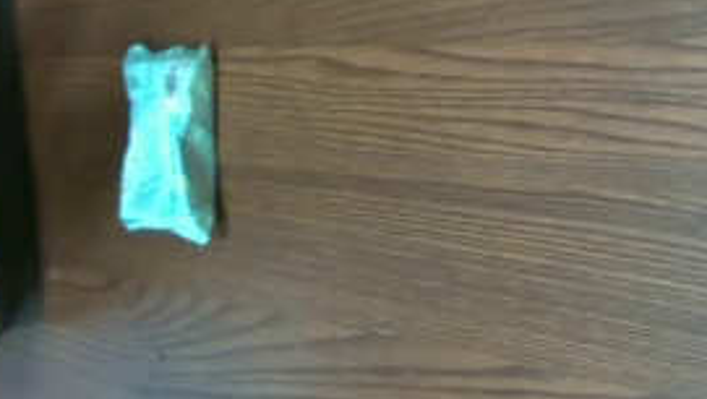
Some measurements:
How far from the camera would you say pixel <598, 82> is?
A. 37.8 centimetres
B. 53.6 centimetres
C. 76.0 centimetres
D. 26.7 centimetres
A
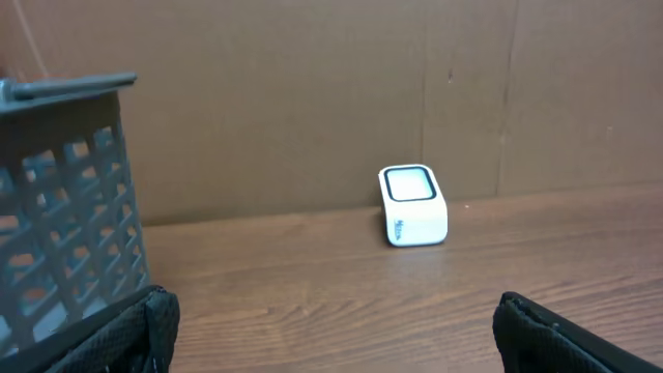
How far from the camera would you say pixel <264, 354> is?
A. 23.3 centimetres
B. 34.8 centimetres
B
